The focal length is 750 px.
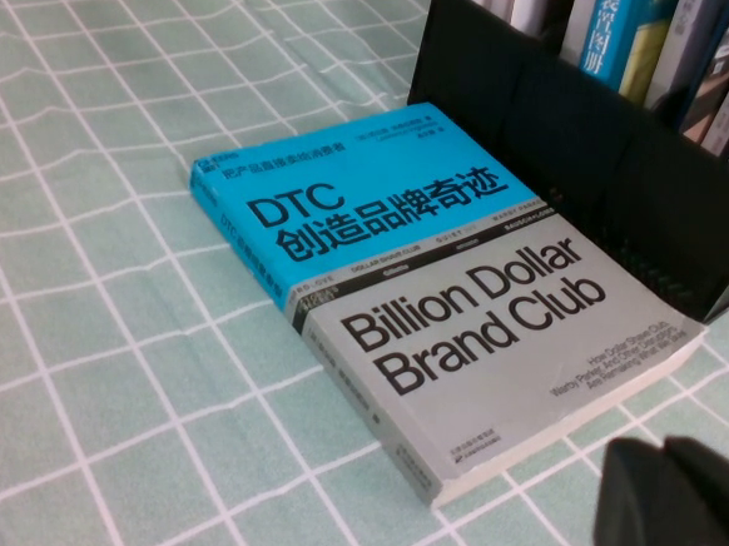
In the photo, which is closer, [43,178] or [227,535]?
[227,535]

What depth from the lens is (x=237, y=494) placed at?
30.6cm

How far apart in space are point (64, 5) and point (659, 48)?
1.360 feet

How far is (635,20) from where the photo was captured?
1.344 ft

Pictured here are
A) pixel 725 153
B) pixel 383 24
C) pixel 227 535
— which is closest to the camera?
pixel 227 535

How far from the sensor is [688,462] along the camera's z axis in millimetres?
103

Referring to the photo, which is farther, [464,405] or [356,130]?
[356,130]

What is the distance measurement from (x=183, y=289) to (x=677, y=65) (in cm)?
28.4

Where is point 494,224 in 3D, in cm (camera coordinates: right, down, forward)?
(7.2, -2.7, 42.1)

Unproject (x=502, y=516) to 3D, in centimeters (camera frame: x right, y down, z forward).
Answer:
(5.8, 10.2, 31.9)

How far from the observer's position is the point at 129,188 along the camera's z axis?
1.418 ft

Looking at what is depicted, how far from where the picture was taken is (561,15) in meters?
0.478

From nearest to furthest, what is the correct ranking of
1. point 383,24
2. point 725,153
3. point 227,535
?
point 227,535 < point 725,153 < point 383,24

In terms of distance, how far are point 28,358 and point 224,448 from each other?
0.099 metres

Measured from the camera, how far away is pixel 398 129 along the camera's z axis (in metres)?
0.480

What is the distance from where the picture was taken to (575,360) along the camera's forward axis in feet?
1.155

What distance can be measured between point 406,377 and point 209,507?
9.9 centimetres

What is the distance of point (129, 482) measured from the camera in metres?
0.302

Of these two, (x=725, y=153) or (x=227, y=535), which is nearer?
(x=227, y=535)

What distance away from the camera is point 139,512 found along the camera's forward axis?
294mm

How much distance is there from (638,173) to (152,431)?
0.889 feet

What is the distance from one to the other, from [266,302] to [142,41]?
268mm

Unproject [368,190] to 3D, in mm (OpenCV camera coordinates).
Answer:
(2, -47, 429)
